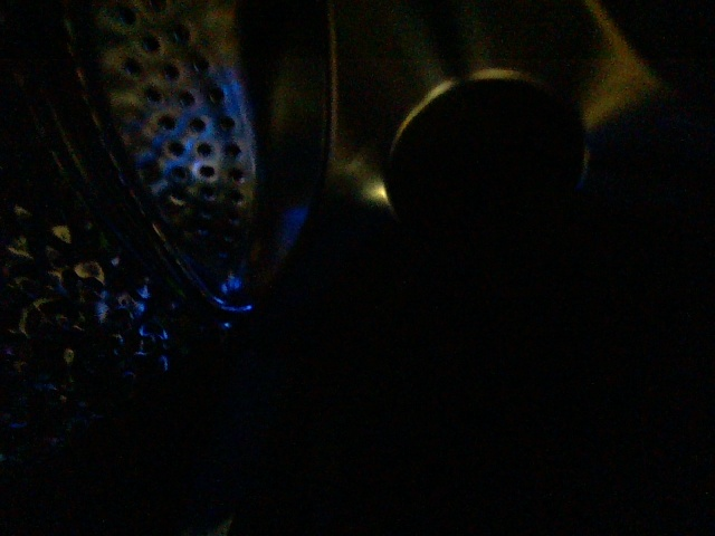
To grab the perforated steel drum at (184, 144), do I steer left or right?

left

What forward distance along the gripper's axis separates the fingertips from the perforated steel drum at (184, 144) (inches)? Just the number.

8.0

